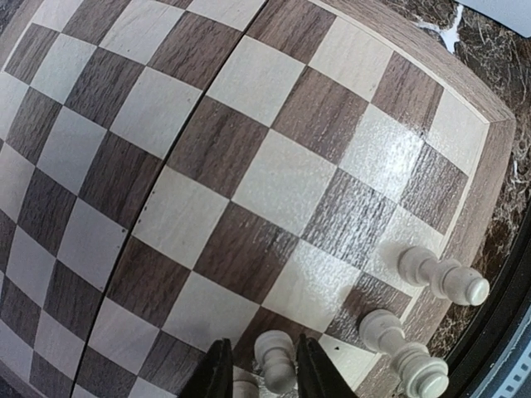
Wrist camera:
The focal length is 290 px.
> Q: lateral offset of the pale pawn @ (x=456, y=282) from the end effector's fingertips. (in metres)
right 0.061
